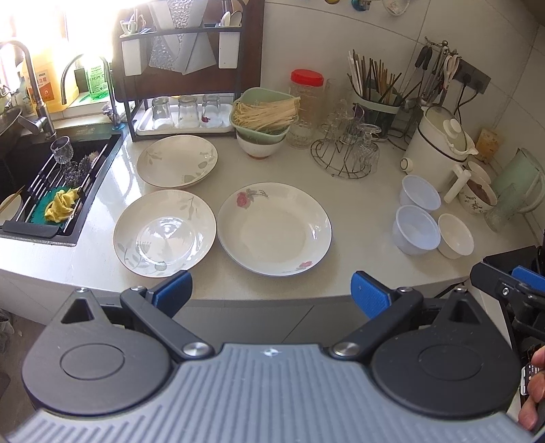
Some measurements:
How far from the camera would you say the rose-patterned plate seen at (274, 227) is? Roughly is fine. From where the picture was taken, the rose-patterned plate seen at (274, 227) is about 47 cm away.
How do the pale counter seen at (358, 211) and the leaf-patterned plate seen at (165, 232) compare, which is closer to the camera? Between the pale counter seen at (358, 211) and the leaf-patterned plate seen at (165, 232), the one that comes first in depth is the leaf-patterned plate.
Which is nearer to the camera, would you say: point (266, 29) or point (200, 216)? The nearer to the camera, of point (266, 29) and point (200, 216), is point (200, 216).
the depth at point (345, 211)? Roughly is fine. In this image, the depth of point (345, 211) is roughly 54 cm.
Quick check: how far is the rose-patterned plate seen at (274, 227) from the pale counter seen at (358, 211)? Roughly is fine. The straight-line distance between the rose-patterned plate seen at (274, 227) and the pale counter seen at (358, 211) is 20 cm.
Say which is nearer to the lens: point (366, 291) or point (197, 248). Comparing point (366, 291) with point (197, 248), the nearer to the camera is point (366, 291).
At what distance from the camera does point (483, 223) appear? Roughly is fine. The estimated depth of point (483, 223) from the camera is 60 cm.
